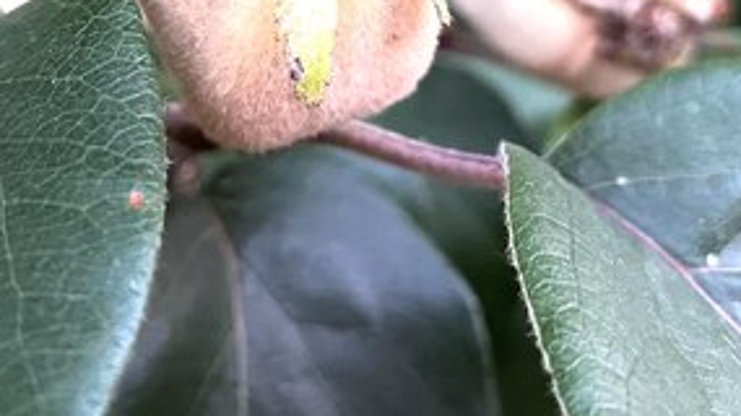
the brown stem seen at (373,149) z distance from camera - 171 millimetres.
